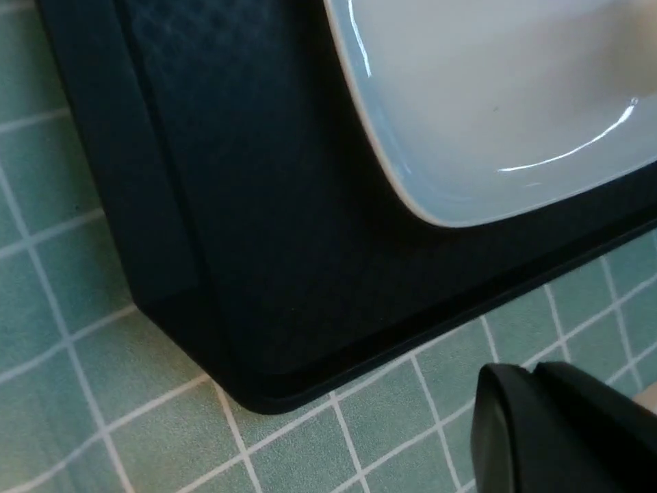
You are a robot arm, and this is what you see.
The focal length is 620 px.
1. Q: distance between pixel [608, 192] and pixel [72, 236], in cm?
29.6 cm
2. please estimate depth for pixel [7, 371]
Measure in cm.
22.0 cm
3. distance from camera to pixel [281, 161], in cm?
27.2 cm
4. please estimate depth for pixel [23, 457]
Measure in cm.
22.3 cm
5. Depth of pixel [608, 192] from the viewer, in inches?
14.6 in
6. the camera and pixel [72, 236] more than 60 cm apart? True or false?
False
